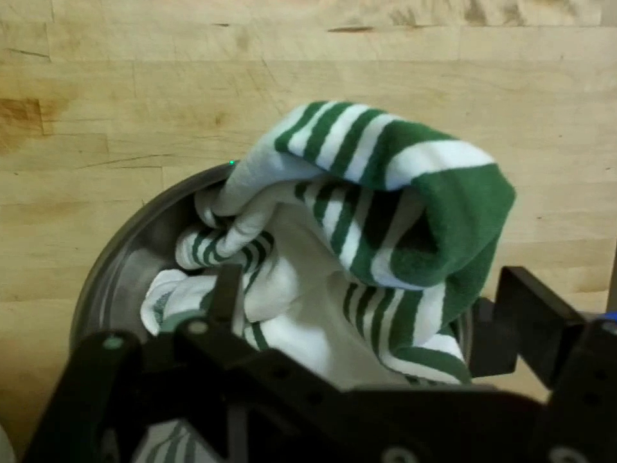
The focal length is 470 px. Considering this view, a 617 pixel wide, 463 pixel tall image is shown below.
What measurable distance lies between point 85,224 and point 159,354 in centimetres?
24.8

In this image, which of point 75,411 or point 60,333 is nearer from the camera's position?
point 75,411

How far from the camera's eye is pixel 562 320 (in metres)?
0.129

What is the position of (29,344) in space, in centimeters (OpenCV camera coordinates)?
(-20.6, 8.4, 33.6)

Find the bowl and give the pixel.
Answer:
[121, 276]

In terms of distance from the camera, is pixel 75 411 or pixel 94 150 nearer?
pixel 75 411

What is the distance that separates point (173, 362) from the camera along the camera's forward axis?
110mm

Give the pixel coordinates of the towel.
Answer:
(313,276)

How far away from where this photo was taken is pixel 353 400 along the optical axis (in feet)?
0.272

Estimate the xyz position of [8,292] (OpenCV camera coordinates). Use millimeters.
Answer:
(-214, 44, 325)

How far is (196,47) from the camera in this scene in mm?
313

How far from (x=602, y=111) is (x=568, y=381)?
1.192 ft

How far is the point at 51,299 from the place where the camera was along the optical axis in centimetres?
33.2

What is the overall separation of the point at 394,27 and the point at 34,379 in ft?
1.209

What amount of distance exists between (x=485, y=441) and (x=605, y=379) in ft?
0.093

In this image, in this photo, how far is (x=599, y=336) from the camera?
0.116 m

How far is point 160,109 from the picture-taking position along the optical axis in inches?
12.48

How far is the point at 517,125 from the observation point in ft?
1.221

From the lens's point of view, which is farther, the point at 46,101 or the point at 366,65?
the point at 366,65
